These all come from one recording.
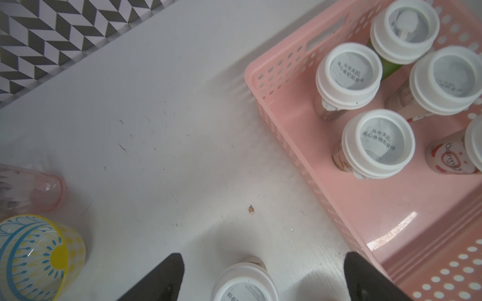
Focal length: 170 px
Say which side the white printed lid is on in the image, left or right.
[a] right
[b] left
a
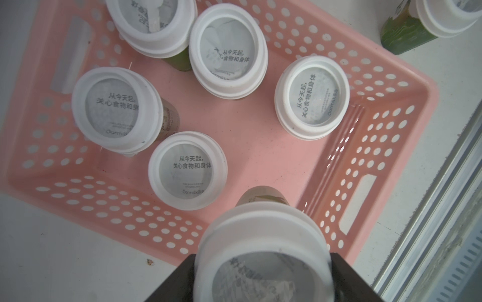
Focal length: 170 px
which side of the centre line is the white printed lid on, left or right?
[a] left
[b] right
a
